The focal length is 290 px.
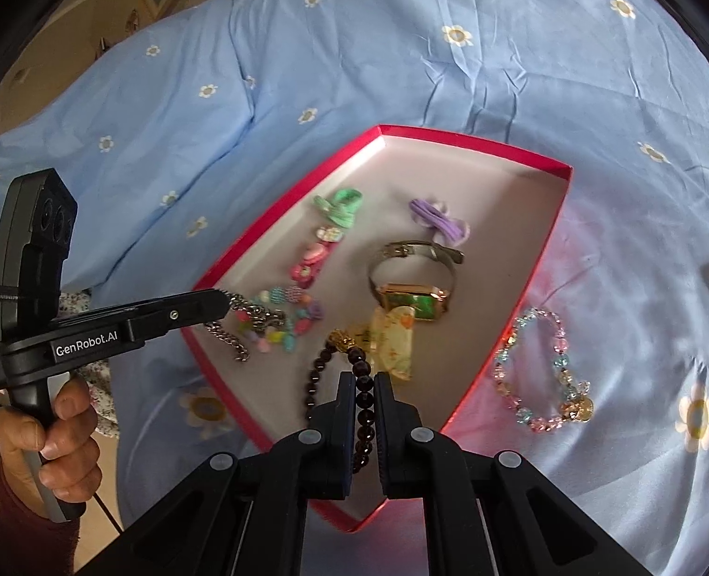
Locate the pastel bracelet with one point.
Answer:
[542,373]

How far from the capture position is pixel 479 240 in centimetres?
18.6

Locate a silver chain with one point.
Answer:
(271, 319)

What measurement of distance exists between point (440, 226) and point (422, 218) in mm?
29

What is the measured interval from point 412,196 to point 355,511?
0.233 m

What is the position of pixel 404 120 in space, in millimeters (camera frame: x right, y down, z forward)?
(74, -258, 383)

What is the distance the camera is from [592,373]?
108mm

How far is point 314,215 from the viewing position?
263 mm

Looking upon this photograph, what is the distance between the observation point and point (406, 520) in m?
0.099

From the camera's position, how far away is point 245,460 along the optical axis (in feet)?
0.231

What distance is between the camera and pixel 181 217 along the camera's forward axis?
0.459 metres

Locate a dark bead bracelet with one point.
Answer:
[311, 387]

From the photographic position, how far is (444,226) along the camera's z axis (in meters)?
0.185

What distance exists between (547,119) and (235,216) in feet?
1.427

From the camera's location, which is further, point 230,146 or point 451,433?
point 230,146

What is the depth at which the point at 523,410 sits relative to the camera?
113 millimetres

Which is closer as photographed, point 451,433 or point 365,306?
point 451,433

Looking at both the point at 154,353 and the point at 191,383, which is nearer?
the point at 191,383

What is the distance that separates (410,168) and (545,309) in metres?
0.184

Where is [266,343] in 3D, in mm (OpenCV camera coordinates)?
(-61, 38, 190)
